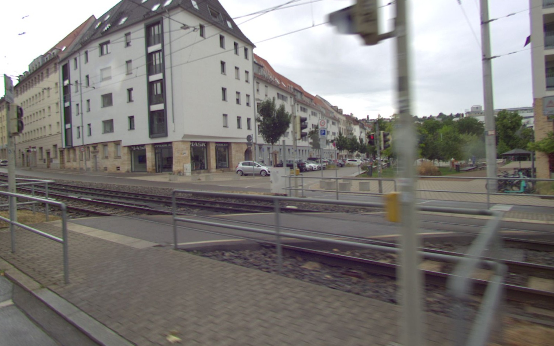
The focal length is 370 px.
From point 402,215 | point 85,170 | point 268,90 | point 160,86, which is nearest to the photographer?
point 402,215

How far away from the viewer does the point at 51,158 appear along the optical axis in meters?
56.0

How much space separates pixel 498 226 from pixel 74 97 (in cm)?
5247

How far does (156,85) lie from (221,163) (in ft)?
46.3

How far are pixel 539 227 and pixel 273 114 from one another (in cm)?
3065

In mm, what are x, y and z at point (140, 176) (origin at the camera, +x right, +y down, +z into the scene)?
(-15269, 401, 39872)

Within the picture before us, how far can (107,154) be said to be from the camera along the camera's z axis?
42732mm

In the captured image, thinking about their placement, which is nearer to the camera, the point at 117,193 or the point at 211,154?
the point at 117,193

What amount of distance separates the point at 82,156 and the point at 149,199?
3732cm

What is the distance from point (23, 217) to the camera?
913 centimetres

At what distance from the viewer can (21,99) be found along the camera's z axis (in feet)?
222

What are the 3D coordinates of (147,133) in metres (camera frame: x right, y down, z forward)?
(-14.03, -4.11, 38.28)

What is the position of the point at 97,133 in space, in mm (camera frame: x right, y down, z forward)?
(-22103, -4734, 43190)

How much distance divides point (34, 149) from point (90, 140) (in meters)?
26.4

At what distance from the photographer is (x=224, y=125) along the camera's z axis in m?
42.8

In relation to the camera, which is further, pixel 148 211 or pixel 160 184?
pixel 160 184

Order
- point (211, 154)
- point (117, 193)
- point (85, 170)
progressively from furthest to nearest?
1. point (85, 170)
2. point (211, 154)
3. point (117, 193)

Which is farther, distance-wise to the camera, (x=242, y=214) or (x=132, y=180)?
(x=132, y=180)

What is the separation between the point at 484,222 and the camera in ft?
31.5

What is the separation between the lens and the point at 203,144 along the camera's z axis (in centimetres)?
3896

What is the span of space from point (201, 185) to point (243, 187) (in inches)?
164

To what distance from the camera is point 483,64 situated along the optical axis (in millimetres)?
17954

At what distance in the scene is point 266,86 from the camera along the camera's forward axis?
178ft
